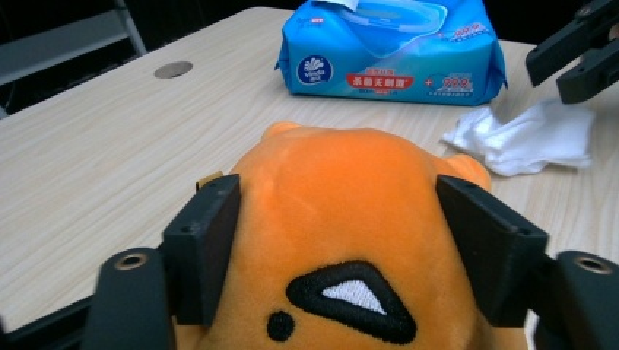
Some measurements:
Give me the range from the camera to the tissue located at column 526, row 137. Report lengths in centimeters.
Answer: 23 centimeters
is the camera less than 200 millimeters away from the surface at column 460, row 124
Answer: No
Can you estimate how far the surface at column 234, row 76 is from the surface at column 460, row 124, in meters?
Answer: 0.26 meters
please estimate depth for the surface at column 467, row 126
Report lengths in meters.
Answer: 0.25 meters
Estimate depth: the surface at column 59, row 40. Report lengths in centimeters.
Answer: 160 centimeters
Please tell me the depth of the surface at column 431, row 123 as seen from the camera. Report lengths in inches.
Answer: 11 inches
